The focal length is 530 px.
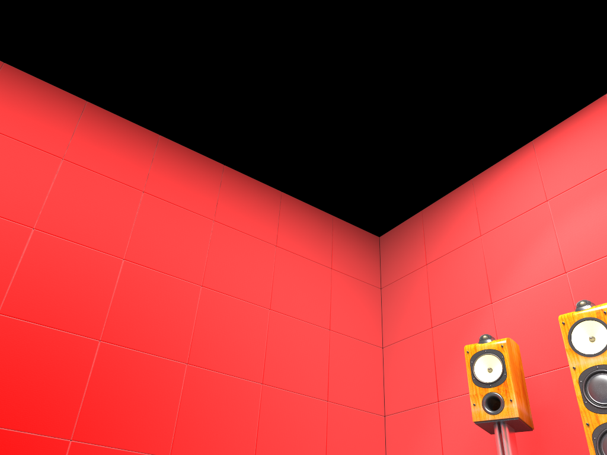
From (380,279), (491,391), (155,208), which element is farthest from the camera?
(380,279)

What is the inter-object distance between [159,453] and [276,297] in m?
1.25

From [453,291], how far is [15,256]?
2653 mm

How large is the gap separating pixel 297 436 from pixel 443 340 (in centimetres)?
112

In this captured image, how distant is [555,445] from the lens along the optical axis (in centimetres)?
260

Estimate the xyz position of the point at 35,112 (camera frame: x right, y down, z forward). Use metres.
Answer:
(-1.60, -0.69, 3.15)

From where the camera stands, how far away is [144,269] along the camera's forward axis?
3.10 m

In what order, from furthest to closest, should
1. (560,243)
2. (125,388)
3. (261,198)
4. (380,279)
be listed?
(380,279), (261,198), (560,243), (125,388)

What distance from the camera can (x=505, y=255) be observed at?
10.8ft

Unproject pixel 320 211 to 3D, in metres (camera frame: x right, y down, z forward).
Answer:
(0.14, -0.13, 4.21)

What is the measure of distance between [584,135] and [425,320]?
1548 millimetres

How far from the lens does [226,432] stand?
2951 millimetres

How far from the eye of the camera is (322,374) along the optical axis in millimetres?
3515

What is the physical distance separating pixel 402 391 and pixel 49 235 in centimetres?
245

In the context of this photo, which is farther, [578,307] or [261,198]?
[261,198]

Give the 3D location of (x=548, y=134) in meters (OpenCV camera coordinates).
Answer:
(1.57, -0.59, 3.36)

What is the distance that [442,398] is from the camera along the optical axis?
3296mm

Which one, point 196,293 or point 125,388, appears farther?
point 196,293

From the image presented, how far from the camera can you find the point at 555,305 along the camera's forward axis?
2881 millimetres

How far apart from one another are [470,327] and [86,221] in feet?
7.93

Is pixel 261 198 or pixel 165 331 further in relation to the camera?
pixel 261 198

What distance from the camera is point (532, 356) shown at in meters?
2.88

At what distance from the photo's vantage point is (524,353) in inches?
115
